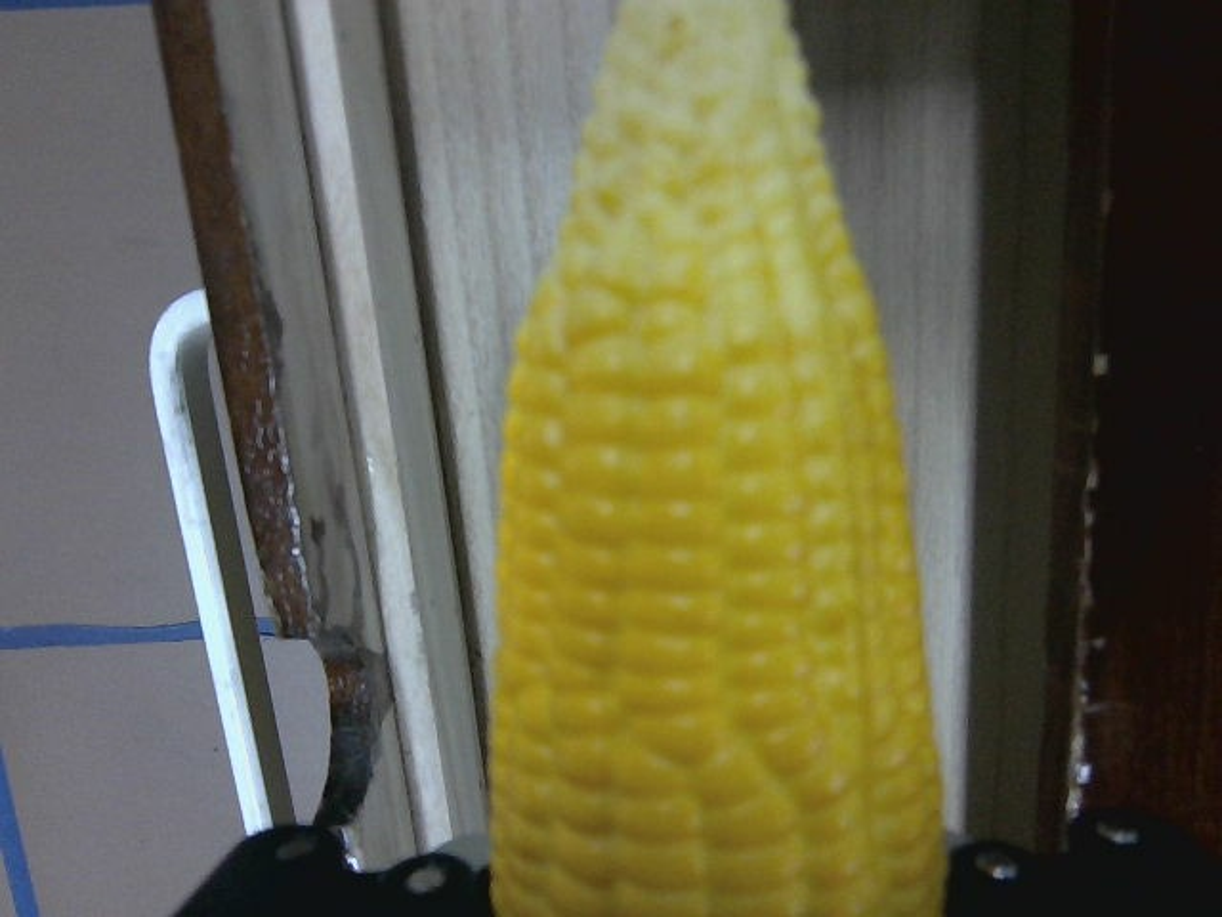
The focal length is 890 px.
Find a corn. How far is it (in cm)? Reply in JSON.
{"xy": [715, 734], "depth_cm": 9.8}
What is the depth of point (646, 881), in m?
0.100
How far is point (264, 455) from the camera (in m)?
0.153
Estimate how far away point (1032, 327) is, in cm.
15.4
